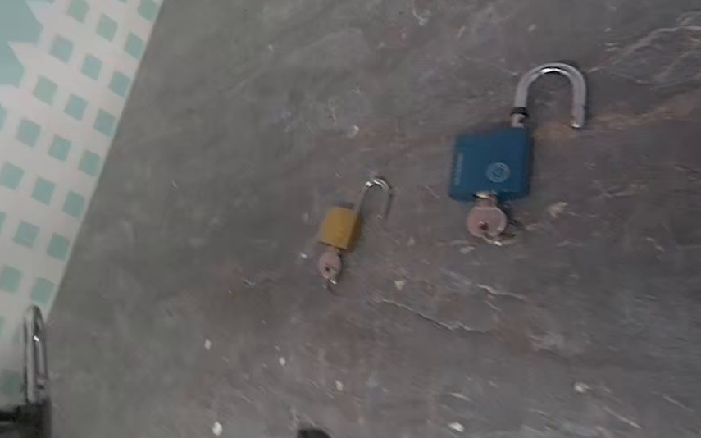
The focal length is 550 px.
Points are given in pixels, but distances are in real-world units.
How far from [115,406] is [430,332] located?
30.4 cm

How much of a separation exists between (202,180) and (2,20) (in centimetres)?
37.4

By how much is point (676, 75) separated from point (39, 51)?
2.154 feet

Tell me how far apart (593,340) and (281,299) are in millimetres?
185

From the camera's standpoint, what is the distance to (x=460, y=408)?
319 mm

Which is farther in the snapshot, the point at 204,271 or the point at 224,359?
the point at 204,271

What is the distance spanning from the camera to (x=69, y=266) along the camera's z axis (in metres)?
0.622

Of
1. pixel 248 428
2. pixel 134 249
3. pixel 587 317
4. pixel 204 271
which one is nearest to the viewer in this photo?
pixel 587 317

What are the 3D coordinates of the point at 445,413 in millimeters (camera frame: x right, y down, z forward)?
(41, 90, 321)

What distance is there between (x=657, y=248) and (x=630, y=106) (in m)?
0.067

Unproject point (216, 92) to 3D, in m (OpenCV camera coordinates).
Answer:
(-0.134, -0.120, 0.543)

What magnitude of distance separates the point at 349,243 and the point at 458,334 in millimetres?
84

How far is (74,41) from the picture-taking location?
2.227ft

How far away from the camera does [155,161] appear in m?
0.574

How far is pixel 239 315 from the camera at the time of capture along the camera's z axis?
42.6cm

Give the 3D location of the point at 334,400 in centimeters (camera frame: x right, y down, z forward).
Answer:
(-1.4, 10.1, 35.9)

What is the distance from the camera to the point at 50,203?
2.221 ft

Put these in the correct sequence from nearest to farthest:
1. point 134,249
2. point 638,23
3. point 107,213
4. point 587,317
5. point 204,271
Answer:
1. point 587,317
2. point 638,23
3. point 204,271
4. point 134,249
5. point 107,213

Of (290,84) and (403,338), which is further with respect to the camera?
(290,84)

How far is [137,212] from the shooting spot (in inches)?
22.24

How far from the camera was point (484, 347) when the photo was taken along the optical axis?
0.322 meters

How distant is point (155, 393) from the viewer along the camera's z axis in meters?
0.454
